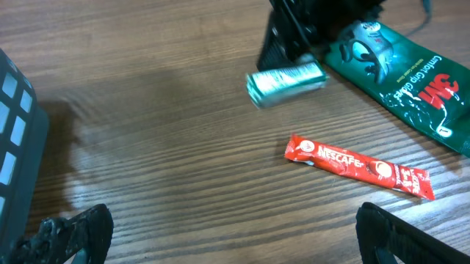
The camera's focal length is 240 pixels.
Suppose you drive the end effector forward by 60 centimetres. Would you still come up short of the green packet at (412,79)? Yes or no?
No.
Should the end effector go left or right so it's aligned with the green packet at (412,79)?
Right.
